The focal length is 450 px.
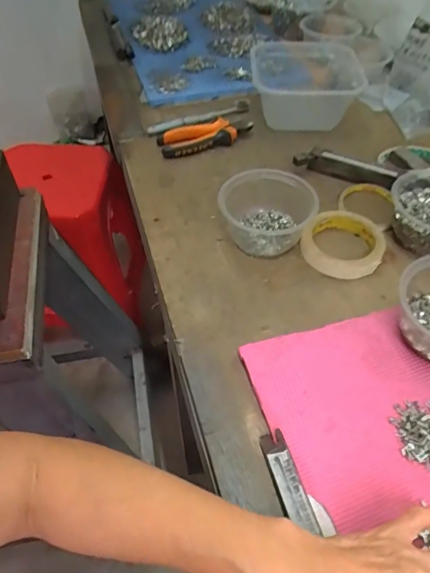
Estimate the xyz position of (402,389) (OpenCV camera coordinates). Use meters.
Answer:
(0.178, 0.097, 0.427)

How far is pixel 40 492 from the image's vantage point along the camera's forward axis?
0.31 m

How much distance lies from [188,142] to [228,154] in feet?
0.20

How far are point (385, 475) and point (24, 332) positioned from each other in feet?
1.32

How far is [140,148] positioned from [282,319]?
34.9 cm

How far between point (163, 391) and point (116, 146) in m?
0.67

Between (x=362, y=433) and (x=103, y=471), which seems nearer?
(x=103, y=471)

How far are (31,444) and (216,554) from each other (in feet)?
0.52

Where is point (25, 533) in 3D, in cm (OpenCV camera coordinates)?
(-13.9, 18.2, 33.1)

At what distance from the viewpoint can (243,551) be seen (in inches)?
11.01

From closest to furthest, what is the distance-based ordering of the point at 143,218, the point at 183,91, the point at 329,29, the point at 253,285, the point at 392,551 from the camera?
the point at 392,551, the point at 253,285, the point at 143,218, the point at 183,91, the point at 329,29

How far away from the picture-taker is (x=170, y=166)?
65.4 cm

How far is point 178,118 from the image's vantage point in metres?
0.71

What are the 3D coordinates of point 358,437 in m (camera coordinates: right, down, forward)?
(0.128, 0.134, 0.401)

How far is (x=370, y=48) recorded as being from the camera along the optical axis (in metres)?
0.86

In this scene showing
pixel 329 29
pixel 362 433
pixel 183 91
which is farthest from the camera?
pixel 329 29

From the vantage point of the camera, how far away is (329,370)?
0.44 m

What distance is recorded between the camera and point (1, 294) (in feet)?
1.70

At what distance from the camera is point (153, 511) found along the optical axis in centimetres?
30.7

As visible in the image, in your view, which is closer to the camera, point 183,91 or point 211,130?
point 211,130

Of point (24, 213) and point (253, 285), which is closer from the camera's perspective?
point (253, 285)

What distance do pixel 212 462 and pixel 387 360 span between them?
0.20 meters

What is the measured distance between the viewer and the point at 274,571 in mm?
273
